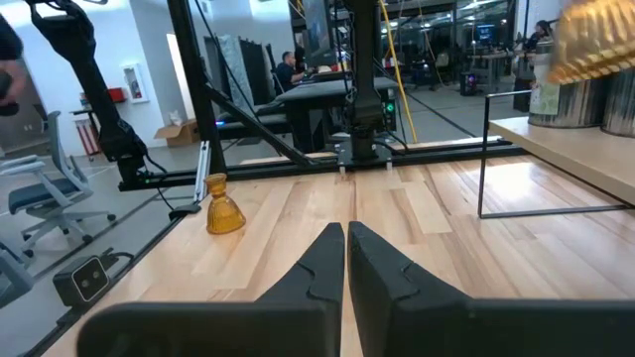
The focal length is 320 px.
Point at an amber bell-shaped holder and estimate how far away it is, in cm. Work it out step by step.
Pixel: (225, 218)
Edge pixels: (225, 174), (226, 232)
Size in pixels = √((226 - 225)² + (232 - 174)²) = 58 px
True size ≈ 9.7 cm
Distance = focal length × true size / size in pixels = 320 × 9.7 / 58 = 53.5 cm
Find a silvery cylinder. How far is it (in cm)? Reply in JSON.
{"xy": [568, 105], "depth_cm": 34.4}
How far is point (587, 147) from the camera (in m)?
0.29
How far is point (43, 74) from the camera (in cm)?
442.3
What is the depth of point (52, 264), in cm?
220.4
